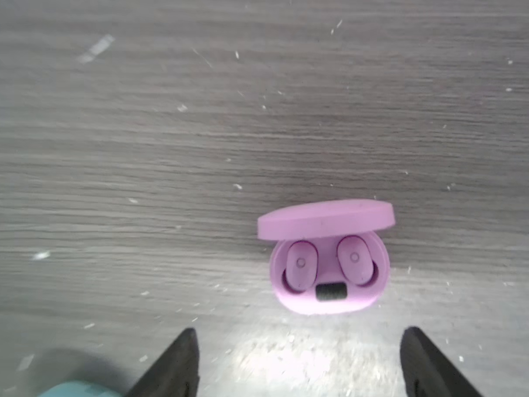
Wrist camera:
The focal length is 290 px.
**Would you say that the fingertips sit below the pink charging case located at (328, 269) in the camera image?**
yes

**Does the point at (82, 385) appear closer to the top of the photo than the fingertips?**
no

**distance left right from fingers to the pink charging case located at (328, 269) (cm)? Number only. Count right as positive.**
+0.9

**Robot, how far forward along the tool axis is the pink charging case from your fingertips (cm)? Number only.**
4.2

